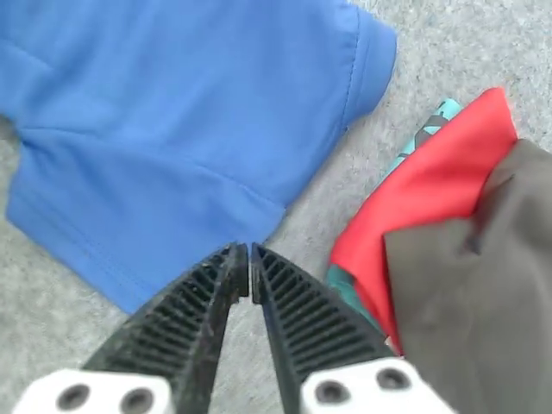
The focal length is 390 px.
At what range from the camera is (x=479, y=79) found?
0.260 meters

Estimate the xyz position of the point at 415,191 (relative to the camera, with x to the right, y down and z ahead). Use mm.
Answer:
(80, -6, 217)

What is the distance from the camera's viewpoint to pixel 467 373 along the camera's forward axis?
20.1 centimetres

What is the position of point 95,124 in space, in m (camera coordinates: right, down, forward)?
(-0.090, -0.040, 0.202)

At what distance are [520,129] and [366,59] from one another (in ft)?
0.424

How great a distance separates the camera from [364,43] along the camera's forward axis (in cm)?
22.5

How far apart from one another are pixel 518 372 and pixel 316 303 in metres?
0.163

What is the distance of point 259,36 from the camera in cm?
22.1

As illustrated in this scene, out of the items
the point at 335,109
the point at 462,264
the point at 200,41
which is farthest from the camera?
the point at 335,109

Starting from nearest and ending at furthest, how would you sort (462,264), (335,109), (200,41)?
(462,264)
(200,41)
(335,109)

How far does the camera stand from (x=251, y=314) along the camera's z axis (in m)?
0.229

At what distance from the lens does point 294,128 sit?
22.9 centimetres

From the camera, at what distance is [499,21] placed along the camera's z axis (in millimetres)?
263

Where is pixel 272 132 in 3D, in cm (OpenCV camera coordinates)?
(0.1, -4.1, 22.6)

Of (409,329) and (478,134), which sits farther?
(478,134)

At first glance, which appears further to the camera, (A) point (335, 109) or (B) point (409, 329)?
(A) point (335, 109)

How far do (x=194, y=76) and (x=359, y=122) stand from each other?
0.331ft

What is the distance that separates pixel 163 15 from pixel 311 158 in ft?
0.365

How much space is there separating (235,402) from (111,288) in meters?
0.097

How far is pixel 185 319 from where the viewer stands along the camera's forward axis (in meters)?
0.094

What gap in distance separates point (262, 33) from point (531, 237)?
184mm

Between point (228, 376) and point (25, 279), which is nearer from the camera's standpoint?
point (25, 279)

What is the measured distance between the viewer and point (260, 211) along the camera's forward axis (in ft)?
0.740
